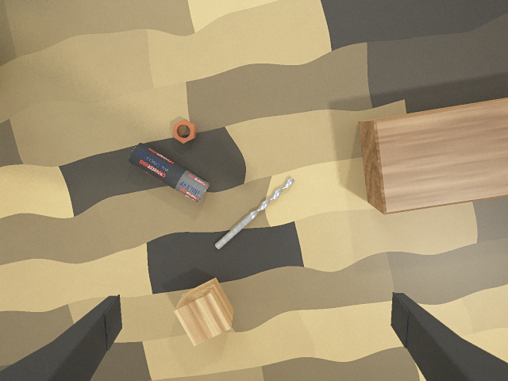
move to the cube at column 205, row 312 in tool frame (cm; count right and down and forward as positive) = [-3, 5, 9]
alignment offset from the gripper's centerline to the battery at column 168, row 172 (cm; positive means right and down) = [-5, -4]
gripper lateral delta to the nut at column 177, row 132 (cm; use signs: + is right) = -5
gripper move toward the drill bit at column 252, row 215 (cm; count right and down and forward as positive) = [0, -1, 11]
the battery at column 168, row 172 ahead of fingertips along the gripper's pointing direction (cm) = 11
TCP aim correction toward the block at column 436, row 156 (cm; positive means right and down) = [10, -5]
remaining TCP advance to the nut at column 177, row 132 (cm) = 12
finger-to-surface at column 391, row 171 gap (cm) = 11
